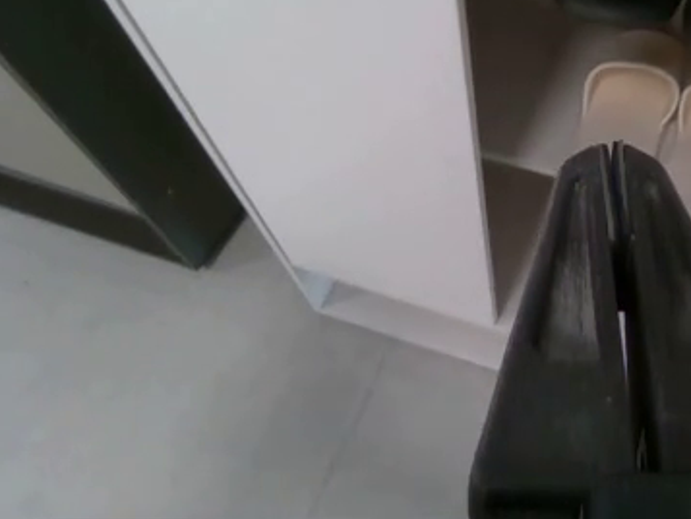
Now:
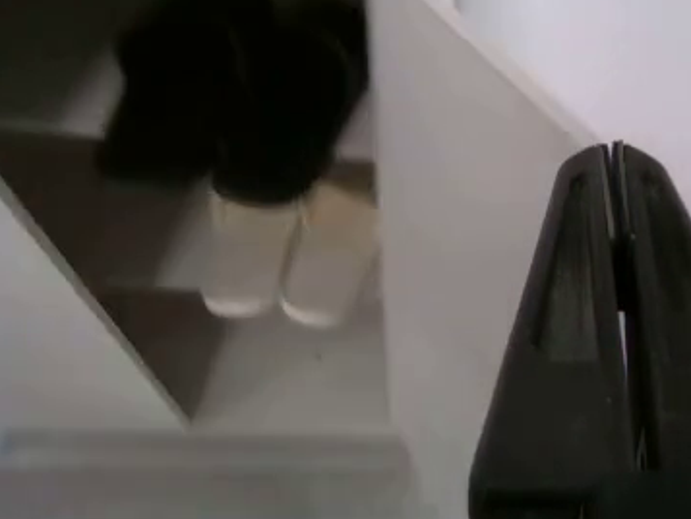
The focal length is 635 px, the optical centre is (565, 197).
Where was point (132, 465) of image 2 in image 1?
[427, 342]
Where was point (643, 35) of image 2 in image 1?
out of view
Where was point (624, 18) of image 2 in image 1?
out of view
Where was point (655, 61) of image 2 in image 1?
out of view
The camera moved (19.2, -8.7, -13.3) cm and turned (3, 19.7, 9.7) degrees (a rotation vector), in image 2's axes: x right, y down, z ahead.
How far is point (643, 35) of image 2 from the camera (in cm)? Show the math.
Same point in image 1: out of view, so can't triangulate
Depth ≈ 77.4 cm
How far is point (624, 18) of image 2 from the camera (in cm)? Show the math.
Same point in image 1: out of view, so can't triangulate
Depth ≈ 75.5 cm
